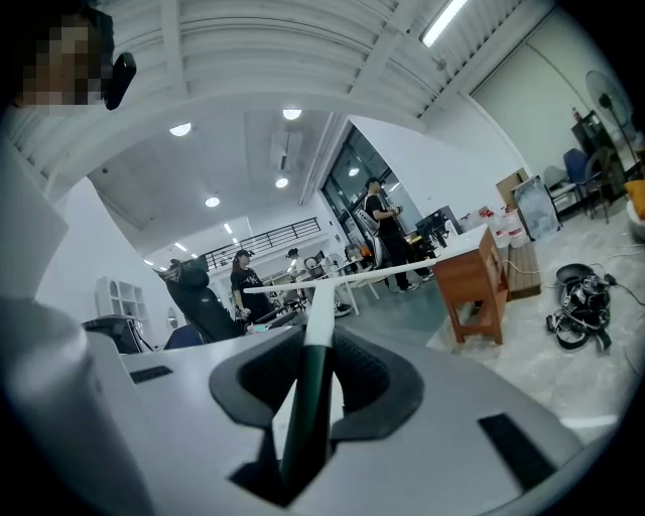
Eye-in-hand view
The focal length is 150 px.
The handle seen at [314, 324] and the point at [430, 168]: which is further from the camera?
point at [430, 168]
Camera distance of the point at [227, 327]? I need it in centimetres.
77.3
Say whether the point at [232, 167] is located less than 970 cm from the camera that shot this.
Yes.
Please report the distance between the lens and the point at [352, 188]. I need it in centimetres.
493.7
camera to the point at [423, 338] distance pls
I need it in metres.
0.888
